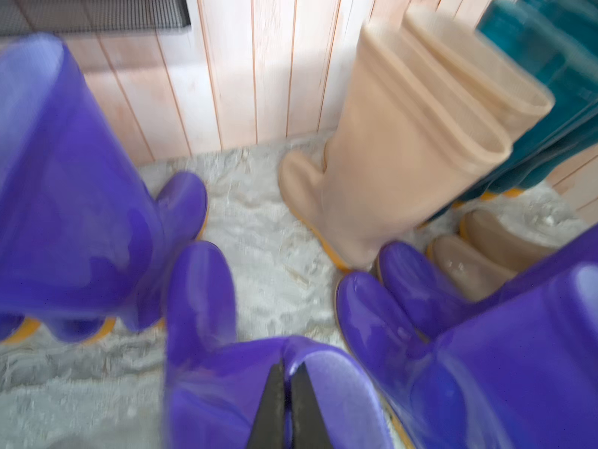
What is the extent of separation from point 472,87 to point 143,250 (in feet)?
1.126

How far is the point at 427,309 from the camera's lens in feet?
1.094

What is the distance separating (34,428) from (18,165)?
0.314 metres

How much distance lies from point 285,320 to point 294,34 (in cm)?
42.7

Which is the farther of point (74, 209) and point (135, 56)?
point (135, 56)

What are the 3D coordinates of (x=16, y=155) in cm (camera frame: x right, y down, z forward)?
(-15.9, -3.6, 13.4)

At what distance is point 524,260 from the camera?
0.382m

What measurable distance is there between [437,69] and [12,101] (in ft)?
0.983

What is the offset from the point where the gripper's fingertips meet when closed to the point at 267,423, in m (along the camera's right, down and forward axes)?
(-0.004, -0.004, -0.031)

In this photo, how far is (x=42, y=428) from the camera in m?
0.266

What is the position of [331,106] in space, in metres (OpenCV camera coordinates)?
(0.068, -0.239, 0.554)

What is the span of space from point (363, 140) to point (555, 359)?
20.2 cm

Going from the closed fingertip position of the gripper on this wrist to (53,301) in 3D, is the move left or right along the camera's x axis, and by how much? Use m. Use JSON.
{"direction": "left", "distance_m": 0.163}

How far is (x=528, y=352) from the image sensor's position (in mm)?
149

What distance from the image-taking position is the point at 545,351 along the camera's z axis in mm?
140

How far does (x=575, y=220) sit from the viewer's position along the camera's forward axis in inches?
20.61

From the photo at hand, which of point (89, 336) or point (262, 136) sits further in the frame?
point (262, 136)

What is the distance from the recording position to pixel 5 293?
0.425 feet

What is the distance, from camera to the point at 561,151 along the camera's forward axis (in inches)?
15.58

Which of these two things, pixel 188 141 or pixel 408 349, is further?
pixel 188 141

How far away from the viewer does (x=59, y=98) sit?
0.525ft

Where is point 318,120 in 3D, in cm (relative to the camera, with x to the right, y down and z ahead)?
(4.1, -21.7, 56.9)

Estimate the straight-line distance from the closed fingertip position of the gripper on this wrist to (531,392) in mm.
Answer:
157

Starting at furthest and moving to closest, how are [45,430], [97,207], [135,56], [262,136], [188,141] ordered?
1. [262,136]
2. [188,141]
3. [135,56]
4. [45,430]
5. [97,207]

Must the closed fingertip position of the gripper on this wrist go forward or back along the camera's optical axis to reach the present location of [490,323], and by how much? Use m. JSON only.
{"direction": "forward", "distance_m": 0.081}

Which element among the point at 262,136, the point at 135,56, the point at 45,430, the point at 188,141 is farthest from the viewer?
the point at 262,136

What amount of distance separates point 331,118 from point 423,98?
1.331 feet
